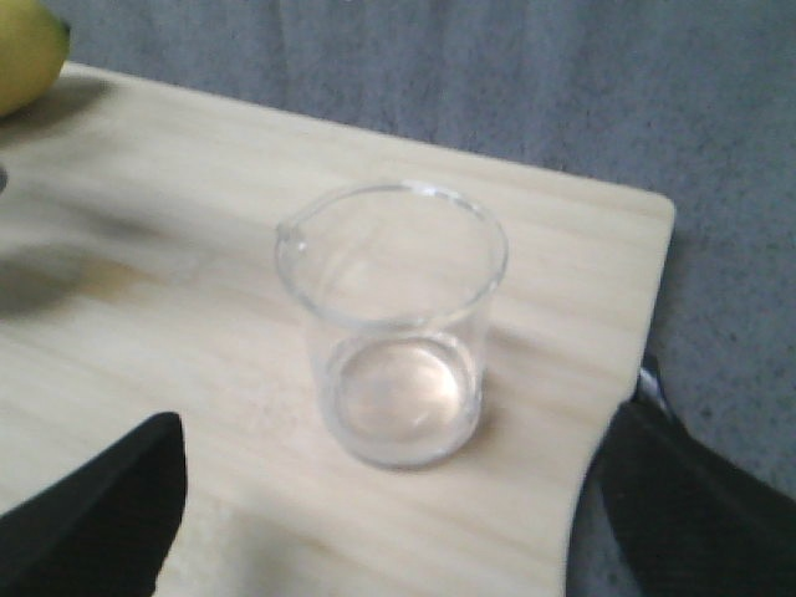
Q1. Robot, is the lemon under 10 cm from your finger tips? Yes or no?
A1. No.

